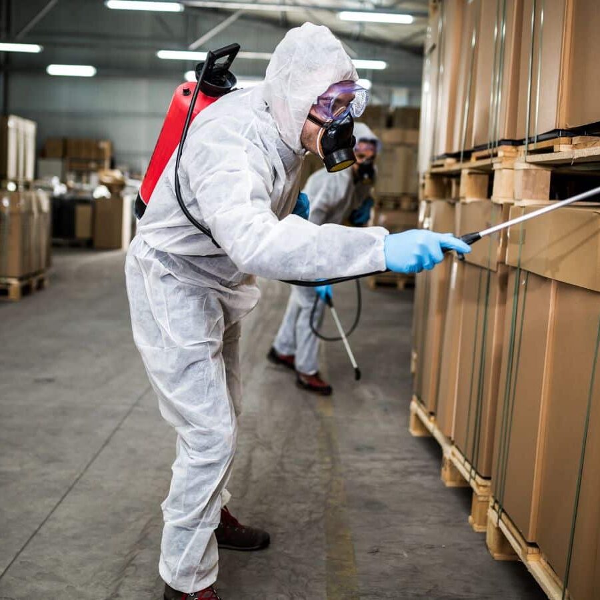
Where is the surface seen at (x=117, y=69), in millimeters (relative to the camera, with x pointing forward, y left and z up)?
(20594, 5248, 6605)

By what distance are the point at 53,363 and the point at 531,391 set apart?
4.23 metres

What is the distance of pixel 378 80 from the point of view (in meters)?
20.6

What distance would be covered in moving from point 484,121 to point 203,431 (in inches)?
74.9

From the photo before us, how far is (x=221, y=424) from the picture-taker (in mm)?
2359

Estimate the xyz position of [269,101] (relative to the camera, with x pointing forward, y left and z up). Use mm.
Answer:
(2174, 92, 600)

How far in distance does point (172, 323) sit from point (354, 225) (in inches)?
147

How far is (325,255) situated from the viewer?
6.37ft

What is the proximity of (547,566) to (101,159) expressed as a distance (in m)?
20.0

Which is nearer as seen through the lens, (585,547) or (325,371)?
(585,547)

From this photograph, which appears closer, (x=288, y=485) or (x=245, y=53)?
(x=288, y=485)

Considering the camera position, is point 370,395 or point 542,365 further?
point 370,395

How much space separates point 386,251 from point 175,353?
2.64 feet

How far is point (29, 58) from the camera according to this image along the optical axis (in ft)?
67.3

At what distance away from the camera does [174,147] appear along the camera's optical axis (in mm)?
2410

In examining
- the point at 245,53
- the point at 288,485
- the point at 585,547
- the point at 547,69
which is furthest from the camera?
the point at 245,53

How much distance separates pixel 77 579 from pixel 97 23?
64.9ft

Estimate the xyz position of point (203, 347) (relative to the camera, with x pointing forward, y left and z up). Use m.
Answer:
(2.36, 0.32, -0.15)

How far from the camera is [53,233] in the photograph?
51.6ft

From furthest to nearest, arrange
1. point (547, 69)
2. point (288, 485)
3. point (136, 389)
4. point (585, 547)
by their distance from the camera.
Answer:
point (136, 389) → point (288, 485) → point (547, 69) → point (585, 547)

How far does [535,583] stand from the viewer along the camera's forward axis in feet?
8.90

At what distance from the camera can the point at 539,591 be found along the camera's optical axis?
8.73 feet

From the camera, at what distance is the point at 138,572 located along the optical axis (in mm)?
2689
